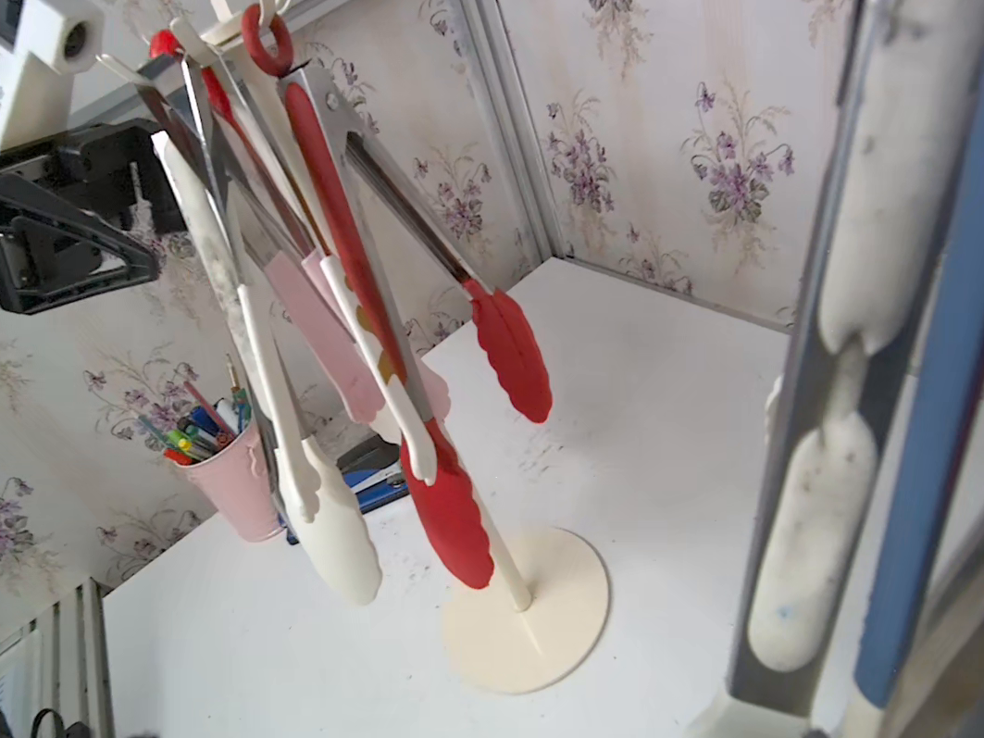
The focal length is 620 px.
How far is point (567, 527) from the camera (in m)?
0.539
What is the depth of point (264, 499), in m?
0.657
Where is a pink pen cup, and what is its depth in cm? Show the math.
Pixel: (234, 476)
Endpoints: (220, 451), (274, 535)
Size in the image = √((274 − 220)² + (535 − 451)²) = 100 px
Actual size ≈ 10.9 cm
Distance from the camera = focal length × actual size ÷ size in the image = 620 × 10.9 ÷ 100 = 67.6 cm
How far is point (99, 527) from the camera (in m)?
0.749
